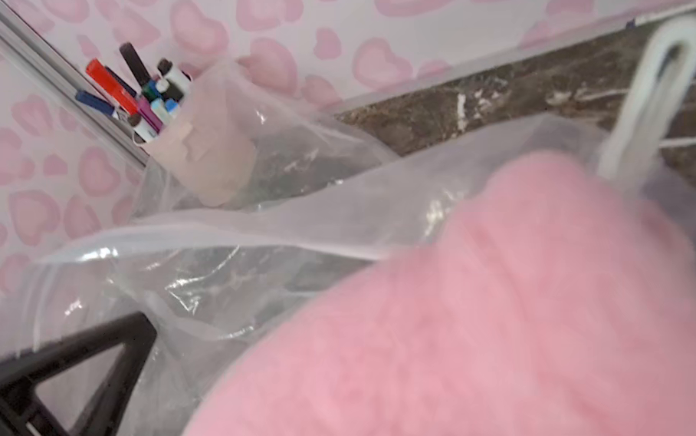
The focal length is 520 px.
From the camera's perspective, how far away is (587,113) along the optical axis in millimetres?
421

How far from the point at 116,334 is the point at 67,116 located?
596mm

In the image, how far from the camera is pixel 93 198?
71.1 centimetres

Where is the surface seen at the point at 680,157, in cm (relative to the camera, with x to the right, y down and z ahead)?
(18.6, -3.0, 37.1)

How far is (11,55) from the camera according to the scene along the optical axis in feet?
2.04

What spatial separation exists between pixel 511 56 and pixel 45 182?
0.57 meters

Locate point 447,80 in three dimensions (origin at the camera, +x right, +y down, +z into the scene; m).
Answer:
(0.081, -0.113, 0.519)

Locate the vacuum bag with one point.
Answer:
[277,236]

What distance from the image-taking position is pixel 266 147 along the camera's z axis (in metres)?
0.61

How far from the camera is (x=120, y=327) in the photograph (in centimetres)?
21.0

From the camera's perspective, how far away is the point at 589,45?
45.5 centimetres

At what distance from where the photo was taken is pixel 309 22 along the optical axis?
54.1 centimetres

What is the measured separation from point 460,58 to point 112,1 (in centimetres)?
37.8

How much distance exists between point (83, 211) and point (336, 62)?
0.41 meters

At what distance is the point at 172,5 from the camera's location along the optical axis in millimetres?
556
